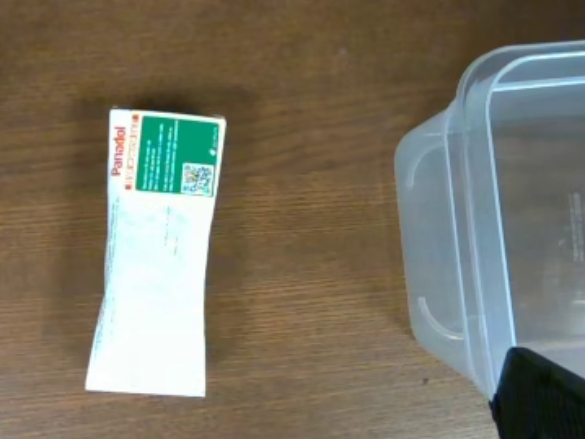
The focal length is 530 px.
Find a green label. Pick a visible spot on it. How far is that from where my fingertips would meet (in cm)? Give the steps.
Where the fingertips would meet: at (241, 380), depth ≈ 9.5 cm
Green label: at (176, 141), depth ≈ 23.2 cm
Forward = object depth − fingertip depth = 23.2 − 9.5 = 13.7 cm
Right of the fingertips ≈ -3.0 cm
Down from the fingertips ≈ -5.6 cm
Total distance = √(forward² + right² + down²) = √(13.7² + (-3.0)² + (-5.6)²) = 15.1 cm
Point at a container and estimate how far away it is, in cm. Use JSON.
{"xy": [582, 173], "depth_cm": 27.5}
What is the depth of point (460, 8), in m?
0.28
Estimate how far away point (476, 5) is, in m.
0.28
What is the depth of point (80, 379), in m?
0.25
